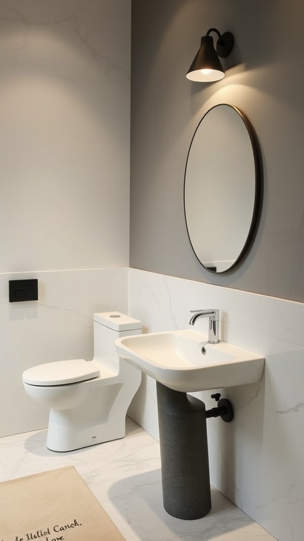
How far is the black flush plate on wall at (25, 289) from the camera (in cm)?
281.8
